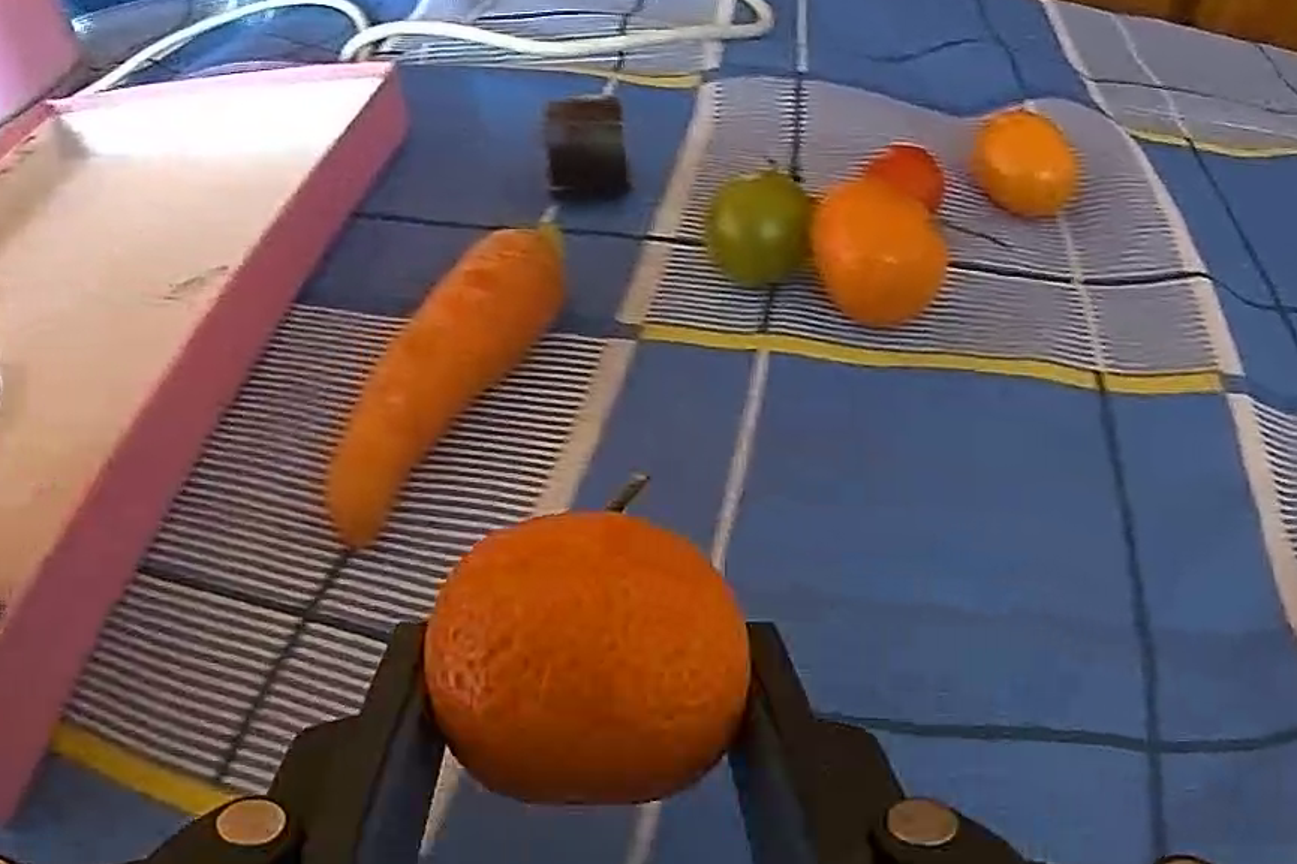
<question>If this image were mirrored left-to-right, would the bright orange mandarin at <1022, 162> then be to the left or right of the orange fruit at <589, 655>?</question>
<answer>Left.</answer>
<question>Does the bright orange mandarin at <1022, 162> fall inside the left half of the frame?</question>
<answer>No.</answer>
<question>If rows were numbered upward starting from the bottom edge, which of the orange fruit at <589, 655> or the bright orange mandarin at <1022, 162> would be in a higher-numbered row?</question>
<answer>The bright orange mandarin.</answer>
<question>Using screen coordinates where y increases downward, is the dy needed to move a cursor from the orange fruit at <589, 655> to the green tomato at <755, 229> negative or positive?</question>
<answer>Negative.</answer>
